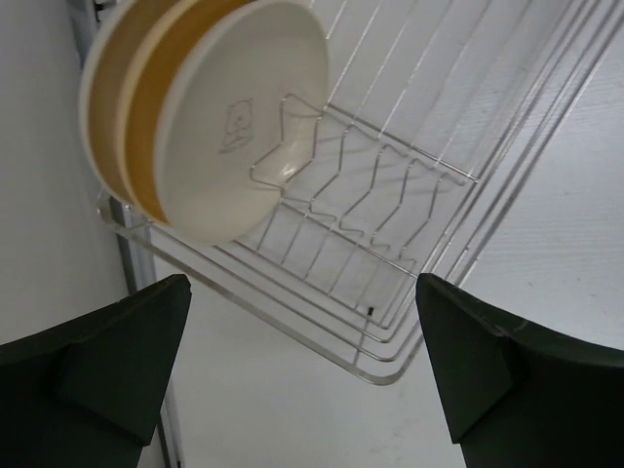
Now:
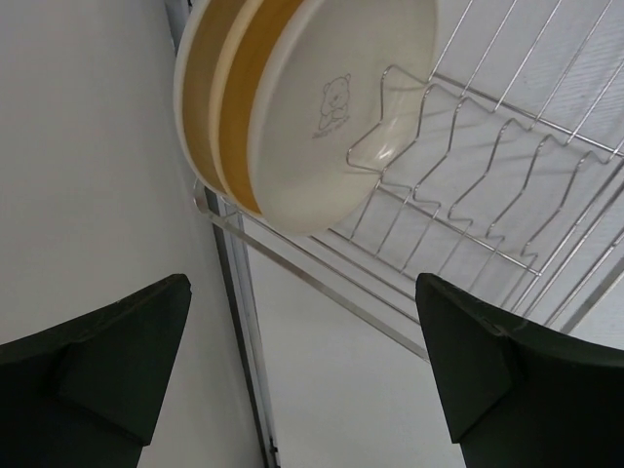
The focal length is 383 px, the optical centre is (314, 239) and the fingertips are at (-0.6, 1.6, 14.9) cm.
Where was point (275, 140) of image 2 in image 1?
[180, 152]
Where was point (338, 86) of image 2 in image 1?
[242, 108]
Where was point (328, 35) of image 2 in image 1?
[229, 63]
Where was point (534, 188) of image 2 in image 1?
[409, 204]
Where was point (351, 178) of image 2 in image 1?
[256, 194]
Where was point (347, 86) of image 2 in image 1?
[250, 109]
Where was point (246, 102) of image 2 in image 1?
[152, 116]
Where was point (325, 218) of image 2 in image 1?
[232, 230]
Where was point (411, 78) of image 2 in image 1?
[308, 107]
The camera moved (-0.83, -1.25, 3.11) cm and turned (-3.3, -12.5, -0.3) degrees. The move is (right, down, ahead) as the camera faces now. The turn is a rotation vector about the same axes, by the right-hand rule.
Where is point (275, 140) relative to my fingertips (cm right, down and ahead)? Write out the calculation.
Same point in image 1: (180, 152)
Lens distortion: small
With the camera's turn undone = (180, 152) rotated by (3.3, 12.5, 0.3) degrees = (268, 133)
Disparity in x = 268 - 275 = -7 px, too small to triangulate
Depth by eye ~ 23.4 cm
Right of the camera = (x - centre x) * depth / focal length = (275 - 314) * 23.4 / 383 = -2.4 cm
Down from the camera = (y - centre y) * depth / focal length = (140 - 239) * 23.4 / 383 = -6.0 cm
From the fingertips = (right, down, depth) - fingertips = (-2.4, -6.0, 23.4) - (-0.6, 1.6, 14.9) = (-1.8, -7.6, 8.5) cm
If I closed now, would that point be between the fingertips? no
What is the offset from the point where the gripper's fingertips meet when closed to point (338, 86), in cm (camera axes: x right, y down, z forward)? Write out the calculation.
Same point in image 1: (242, 108)
Lens distortion: small, but the point shifts too little to triangulate reliably
Depth by eye ~ 26.7 cm
Right of the camera = (x - centre x) * depth / focal length = (338 - 314) * 26.7 / 383 = 1.7 cm
Down from the camera = (y - centre y) * depth / focal length = (86 - 239) * 26.7 / 383 = -10.7 cm
From the fingertips = (right, down, depth) - fingertips = (1.7, -10.7, 26.7) - (-0.6, 1.6, 14.9) = (2.3, -12.3, 11.8) cm
If I closed now, would that point be between the fingertips? no
